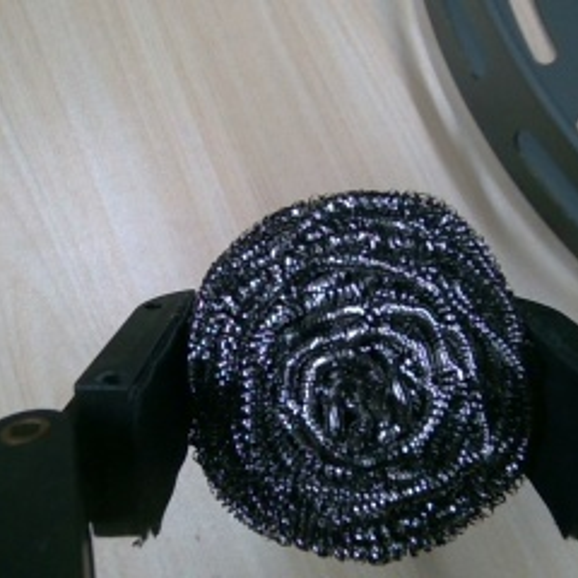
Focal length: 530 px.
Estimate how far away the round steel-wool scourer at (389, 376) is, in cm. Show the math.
Actual span ≈ 4.3 cm
Edges: (191, 385), (523, 371)
Span in pixels = √((523 − 191)² + (385 − 371)²) = 332 px
Depth = focal length × actual span / span in pixels = 530 × 4.3 / 332 = 6.9 cm
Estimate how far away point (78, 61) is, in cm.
19.1
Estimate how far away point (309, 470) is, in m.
0.07
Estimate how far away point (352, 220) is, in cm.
7.0
